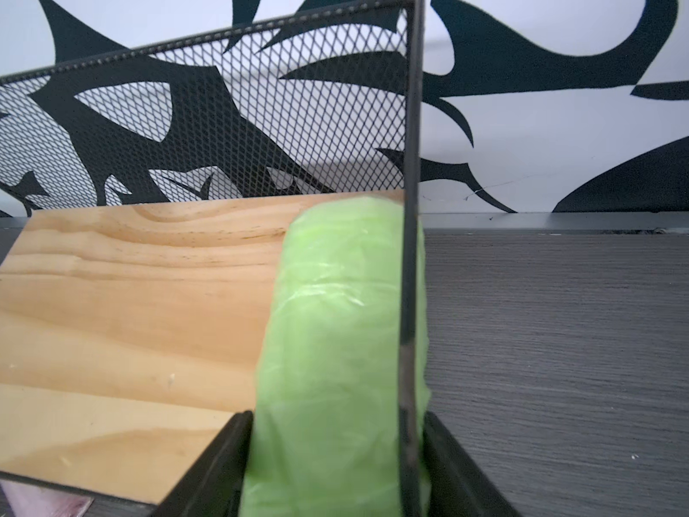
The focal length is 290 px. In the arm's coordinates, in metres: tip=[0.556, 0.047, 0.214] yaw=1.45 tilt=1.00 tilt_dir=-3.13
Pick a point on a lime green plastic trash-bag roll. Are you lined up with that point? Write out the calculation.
Lime green plastic trash-bag roll: pixel (346, 252)
Where the gripper would land if lowered vertically: (340, 426)
Offset right in the picture ≈ 0.007 m
Offset up in the picture ≈ 0.046 m
Picture right, in the arm's axes = (cos(yaw), sin(yaw)) = (cos(1.45), sin(1.45)) = (0.121, 0.993)
Picture up, in the arm's axes = (-sin(yaw), cos(yaw)) = (-0.993, 0.121)
Move = offset right × picture right + offset up × picture up = 0.007 × (0.121, 0.993) + 0.046 × (-0.993, 0.121) = (-0.045, 0.013) m
New position = tip + move = (0.556, 0.047) + (-0.045, 0.013) = (0.511, 0.060) m
Length of the move = √((-0.045)² + 0.013²) = 0.047 m
Lined up (within 0.02 m)? 0.047 ≥ 0.02, so no
